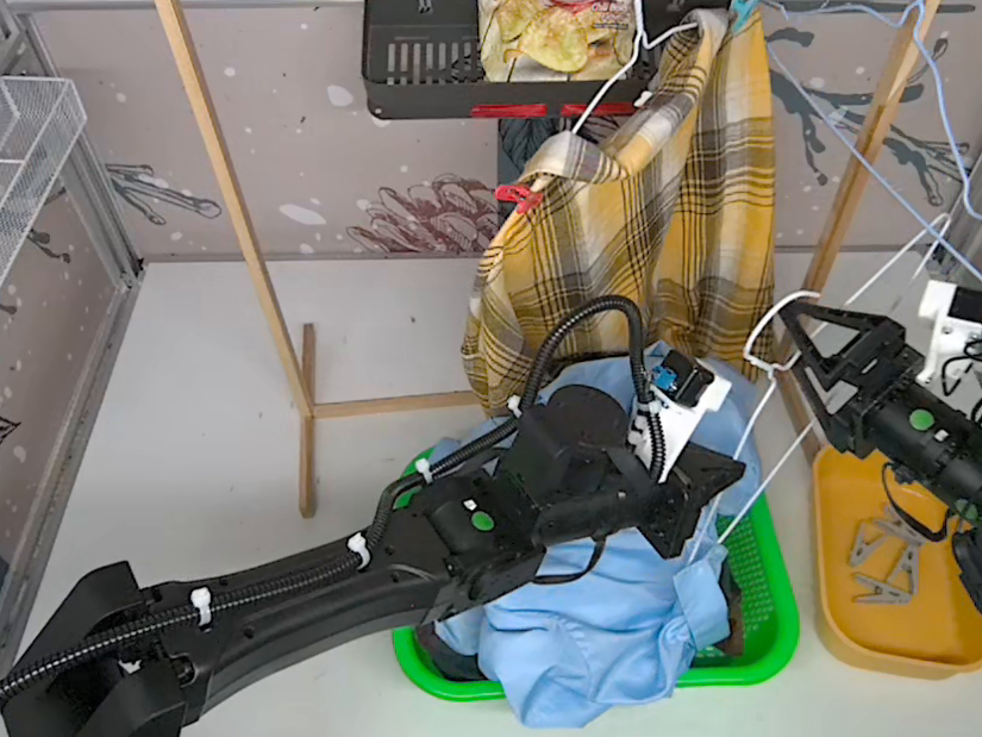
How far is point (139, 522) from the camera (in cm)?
98.3
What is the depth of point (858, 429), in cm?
62.8
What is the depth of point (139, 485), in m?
1.01
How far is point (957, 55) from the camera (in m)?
1.07
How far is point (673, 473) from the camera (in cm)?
63.8
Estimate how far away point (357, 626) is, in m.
0.52
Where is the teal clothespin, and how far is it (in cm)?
(746, 1), 79.5 cm
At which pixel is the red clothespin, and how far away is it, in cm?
(525, 203), 69.3 cm
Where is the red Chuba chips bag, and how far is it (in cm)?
(546, 14), 87.3 cm
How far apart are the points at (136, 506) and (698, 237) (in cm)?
71.0
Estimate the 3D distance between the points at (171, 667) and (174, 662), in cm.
0.5
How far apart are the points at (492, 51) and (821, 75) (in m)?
0.47
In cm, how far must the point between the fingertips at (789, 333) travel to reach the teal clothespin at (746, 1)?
31.7
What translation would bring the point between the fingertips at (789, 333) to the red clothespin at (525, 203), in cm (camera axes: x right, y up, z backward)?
-21.6, 10.5, 1.4
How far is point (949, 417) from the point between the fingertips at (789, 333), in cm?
13.7
